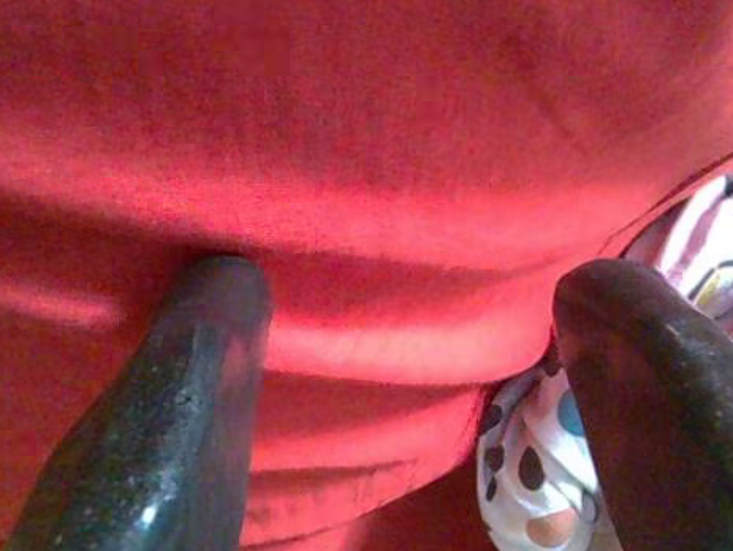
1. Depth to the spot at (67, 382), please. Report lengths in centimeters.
Approx. 11.8 cm.
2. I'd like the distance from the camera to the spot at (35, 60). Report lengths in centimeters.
Approx. 7.6 cm.
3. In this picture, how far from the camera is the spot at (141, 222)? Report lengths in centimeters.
Approx. 9.0 cm.
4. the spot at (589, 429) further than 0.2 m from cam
Nope.
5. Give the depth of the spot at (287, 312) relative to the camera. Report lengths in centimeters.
Approx. 12.0 cm.
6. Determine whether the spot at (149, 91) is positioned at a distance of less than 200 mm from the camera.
Yep.
